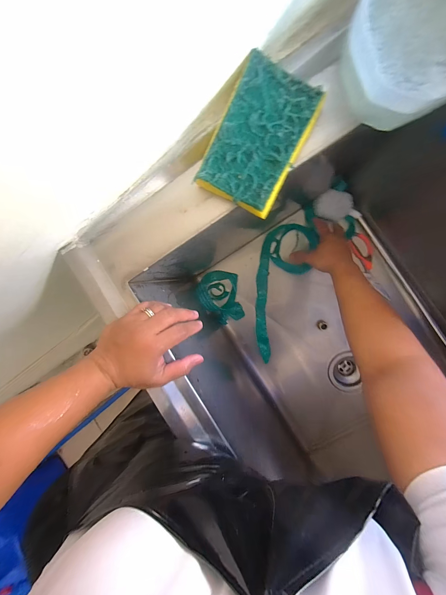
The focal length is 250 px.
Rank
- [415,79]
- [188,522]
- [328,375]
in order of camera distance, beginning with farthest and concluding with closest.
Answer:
[328,375] > [415,79] > [188,522]

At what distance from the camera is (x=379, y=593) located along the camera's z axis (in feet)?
0.505

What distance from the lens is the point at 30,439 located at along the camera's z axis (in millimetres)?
236

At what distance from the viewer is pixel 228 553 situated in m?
0.162

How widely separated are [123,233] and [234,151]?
17.7 centimetres

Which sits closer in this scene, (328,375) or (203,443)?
(203,443)

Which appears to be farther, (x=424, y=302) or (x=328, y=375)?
(x=328, y=375)

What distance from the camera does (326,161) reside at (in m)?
0.591

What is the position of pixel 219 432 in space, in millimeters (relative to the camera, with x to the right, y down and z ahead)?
(-5, 186, 348)

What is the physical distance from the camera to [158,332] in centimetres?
30.6

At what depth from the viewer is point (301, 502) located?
20.8 centimetres

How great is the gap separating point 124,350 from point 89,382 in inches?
1.98

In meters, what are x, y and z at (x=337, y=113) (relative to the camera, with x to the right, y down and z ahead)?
(0.139, -0.224, 0.306)

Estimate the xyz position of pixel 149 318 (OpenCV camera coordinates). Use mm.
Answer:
(-89, 26, 307)

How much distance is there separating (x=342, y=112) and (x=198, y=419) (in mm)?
432

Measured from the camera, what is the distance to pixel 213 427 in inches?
13.63

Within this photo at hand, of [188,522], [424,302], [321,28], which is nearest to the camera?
[188,522]

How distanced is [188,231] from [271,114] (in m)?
0.160

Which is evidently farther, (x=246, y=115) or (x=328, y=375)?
(x=328, y=375)

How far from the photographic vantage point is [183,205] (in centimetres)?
32.7

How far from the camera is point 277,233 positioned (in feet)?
2.169

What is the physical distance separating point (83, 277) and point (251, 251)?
46.8 centimetres

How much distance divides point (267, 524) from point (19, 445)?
224mm
